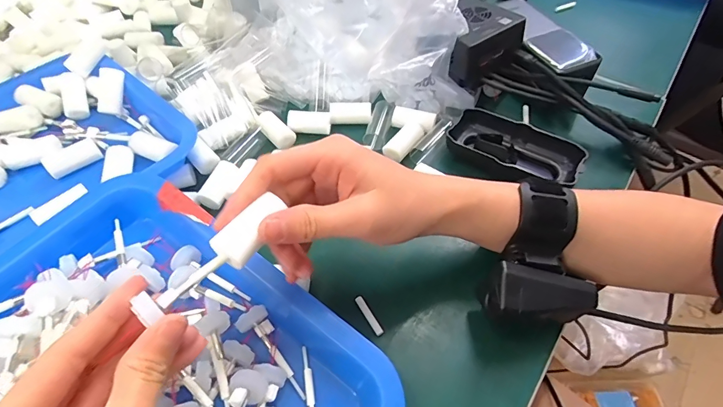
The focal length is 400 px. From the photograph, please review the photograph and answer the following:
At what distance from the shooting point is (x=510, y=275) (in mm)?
240

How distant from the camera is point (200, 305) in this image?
0.847ft

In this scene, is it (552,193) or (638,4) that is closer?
(552,193)

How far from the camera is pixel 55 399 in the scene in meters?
0.153

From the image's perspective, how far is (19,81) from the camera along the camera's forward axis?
383 millimetres

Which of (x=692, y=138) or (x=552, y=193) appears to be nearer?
(x=552, y=193)

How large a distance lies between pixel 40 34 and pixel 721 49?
120.4cm

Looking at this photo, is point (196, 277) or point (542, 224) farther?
point (542, 224)

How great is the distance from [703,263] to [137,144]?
43.3 cm

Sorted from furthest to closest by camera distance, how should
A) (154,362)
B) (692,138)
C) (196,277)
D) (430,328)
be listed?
(692,138)
(430,328)
(196,277)
(154,362)

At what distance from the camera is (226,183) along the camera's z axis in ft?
1.122

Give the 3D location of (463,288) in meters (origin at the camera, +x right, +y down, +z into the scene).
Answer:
(0.075, 0.062, 0.290)

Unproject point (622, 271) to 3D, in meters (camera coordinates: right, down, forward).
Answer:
(0.174, 0.046, 0.266)

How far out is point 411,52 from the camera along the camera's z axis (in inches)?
15.51

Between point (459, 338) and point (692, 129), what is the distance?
85.1cm

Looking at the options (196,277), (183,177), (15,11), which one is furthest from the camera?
(15,11)

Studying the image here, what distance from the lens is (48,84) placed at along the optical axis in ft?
1.260

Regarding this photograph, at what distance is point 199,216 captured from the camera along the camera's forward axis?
278 millimetres

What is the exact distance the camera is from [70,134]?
0.360 m

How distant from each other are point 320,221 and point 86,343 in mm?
114

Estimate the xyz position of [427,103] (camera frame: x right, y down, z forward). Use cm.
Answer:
(6.5, -9.9, 39.4)

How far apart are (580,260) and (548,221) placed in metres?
0.046

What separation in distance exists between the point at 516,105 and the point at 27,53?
530 mm
